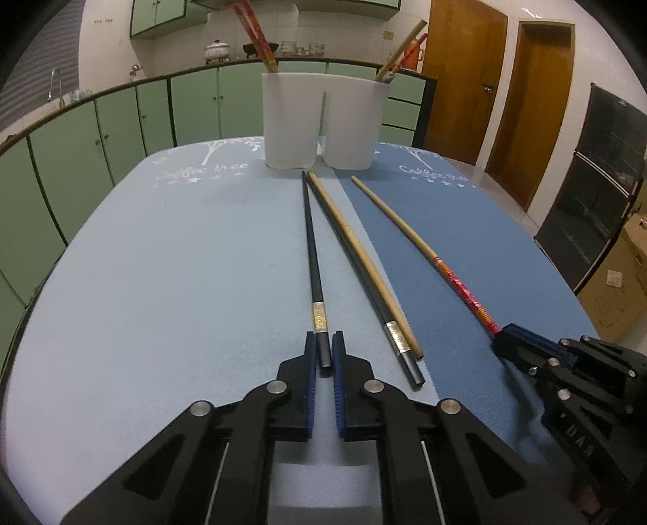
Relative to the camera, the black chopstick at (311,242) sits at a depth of 0.182 m.
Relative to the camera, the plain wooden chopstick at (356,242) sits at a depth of 0.183 m.
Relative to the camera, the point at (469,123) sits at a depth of 1.924 m.
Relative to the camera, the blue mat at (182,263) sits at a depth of 0.162 m.
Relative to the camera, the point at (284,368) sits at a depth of 0.094 m.
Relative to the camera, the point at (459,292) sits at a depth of 0.163 m.
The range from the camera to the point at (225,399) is 0.103 m.
